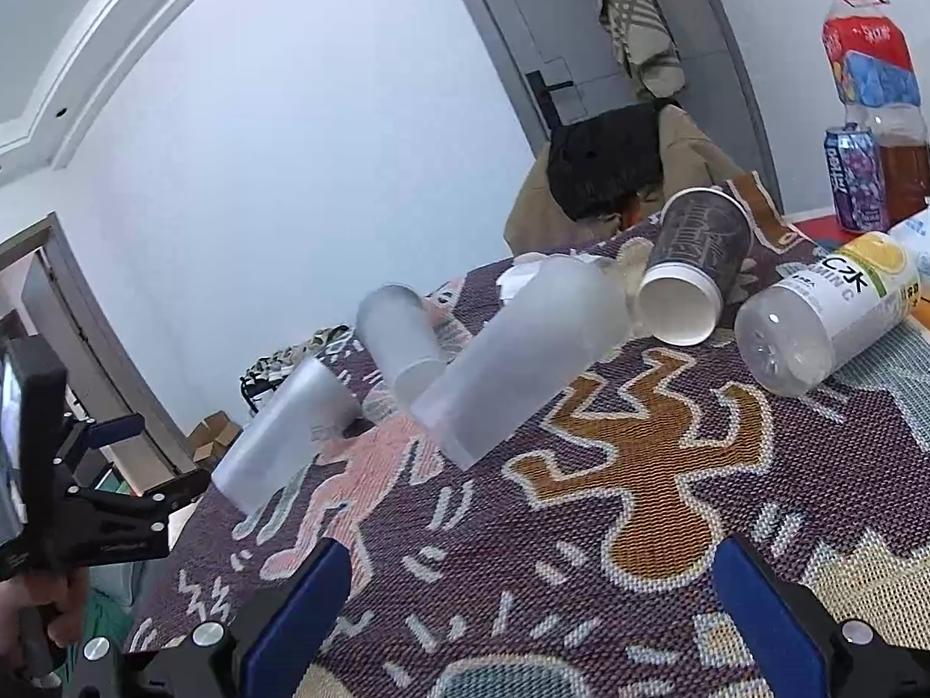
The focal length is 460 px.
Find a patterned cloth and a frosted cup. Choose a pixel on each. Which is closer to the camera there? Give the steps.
Patterned cloth: at (532, 681), depth ≈ 16.8 cm
Frosted cup: at (569, 313), depth ≈ 30.8 cm
Depths: 16.8 < 30.8
Closer: patterned cloth
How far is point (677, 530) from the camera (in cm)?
20.4
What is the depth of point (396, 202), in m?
1.625
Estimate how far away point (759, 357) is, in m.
0.241
